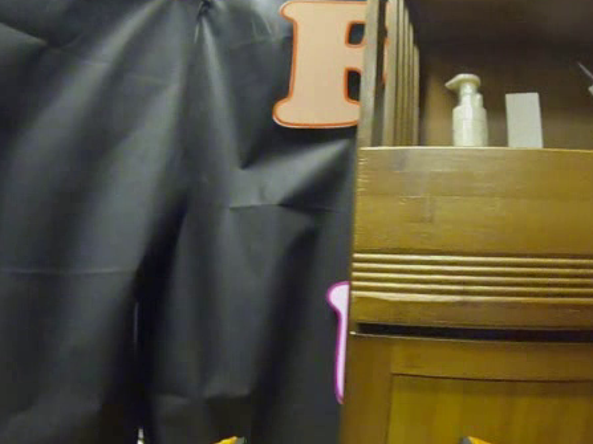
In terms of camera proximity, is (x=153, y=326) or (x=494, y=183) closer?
(x=494, y=183)

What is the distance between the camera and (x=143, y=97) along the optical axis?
0.721 meters

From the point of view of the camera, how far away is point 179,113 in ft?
2.528

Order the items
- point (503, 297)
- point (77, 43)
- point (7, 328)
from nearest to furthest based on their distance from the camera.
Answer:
1. point (503, 297)
2. point (7, 328)
3. point (77, 43)

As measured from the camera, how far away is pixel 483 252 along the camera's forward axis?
257 mm

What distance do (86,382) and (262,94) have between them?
26.05 inches

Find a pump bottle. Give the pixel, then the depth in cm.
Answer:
(466, 114), 51.2 cm

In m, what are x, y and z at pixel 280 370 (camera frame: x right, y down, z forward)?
(-0.034, 0.296, 0.708)

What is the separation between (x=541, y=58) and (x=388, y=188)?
1.869 ft

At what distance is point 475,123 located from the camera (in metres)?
0.507

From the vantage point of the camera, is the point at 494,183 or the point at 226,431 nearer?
the point at 494,183

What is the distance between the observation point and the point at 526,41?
621 mm

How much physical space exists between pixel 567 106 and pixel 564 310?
1.725 feet

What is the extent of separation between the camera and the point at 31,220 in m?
0.493

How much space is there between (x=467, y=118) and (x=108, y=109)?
0.558m

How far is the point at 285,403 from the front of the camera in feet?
2.309

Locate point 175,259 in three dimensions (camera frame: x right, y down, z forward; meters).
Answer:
(-0.208, 0.069, 0.703)

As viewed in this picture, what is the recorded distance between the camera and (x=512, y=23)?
0.582 m
